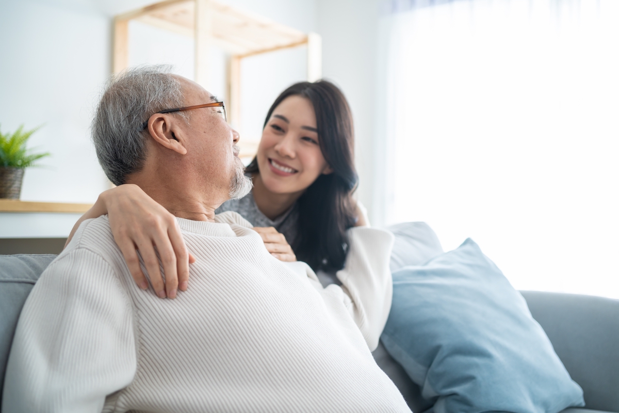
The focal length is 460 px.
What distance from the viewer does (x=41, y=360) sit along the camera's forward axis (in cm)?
60

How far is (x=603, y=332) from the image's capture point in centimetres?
143

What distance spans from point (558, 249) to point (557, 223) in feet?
0.54

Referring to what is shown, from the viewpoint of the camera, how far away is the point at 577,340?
1459 millimetres

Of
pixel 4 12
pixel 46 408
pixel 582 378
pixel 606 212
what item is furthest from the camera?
pixel 606 212

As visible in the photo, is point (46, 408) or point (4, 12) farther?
point (4, 12)

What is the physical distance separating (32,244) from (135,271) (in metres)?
1.61

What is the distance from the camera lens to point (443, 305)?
4.14 ft

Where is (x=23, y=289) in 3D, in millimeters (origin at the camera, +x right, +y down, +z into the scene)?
(-456, 133, 736)

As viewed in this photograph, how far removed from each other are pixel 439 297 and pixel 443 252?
0.35 meters

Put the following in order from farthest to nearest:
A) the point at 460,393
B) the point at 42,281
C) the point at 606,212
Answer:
the point at 606,212
the point at 460,393
the point at 42,281

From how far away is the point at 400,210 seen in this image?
3.54 meters

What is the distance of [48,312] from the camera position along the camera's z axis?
644 millimetres

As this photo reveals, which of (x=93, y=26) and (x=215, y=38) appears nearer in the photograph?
(x=93, y=26)

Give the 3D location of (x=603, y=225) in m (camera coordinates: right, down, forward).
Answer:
(1.79, 0.11, 2.81)

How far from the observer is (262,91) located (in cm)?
370

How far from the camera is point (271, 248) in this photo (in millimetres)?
1126

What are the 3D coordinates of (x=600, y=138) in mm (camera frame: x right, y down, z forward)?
(1783, -416, 2828)

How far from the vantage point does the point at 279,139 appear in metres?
1.69

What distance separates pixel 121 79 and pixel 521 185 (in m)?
2.78

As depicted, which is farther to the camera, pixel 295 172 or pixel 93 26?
pixel 93 26

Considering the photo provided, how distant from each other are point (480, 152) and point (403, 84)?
0.79 metres

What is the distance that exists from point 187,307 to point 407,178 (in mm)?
2965
